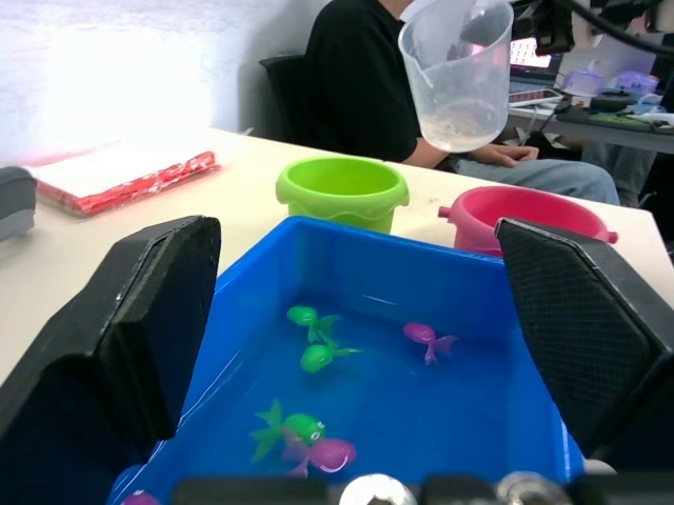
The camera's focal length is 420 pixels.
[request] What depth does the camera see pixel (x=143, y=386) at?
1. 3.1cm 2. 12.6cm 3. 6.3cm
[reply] 3
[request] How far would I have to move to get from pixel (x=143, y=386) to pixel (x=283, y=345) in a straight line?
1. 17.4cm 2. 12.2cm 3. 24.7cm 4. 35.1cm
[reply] 3
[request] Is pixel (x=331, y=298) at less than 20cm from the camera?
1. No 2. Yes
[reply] 1
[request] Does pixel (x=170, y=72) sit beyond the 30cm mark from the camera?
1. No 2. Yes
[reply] 2
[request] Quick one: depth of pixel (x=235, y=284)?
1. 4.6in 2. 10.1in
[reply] 2
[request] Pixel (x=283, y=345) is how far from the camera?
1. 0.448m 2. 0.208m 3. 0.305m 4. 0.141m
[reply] 3
